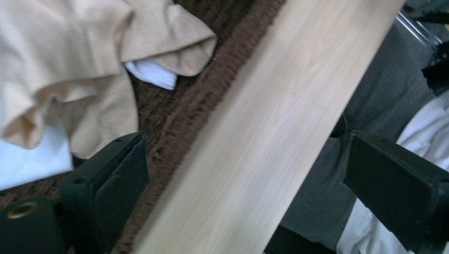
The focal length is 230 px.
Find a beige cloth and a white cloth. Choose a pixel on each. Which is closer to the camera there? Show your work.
Beige cloth: pixel (69, 39), depth ≈ 16.9 cm
White cloth: pixel (145, 69), depth ≈ 21.3 cm
Compare the depths: 16.9 < 21.3
Closer: beige cloth
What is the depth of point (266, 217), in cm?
26.1
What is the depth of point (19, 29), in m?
0.150
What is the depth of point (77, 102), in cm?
19.6
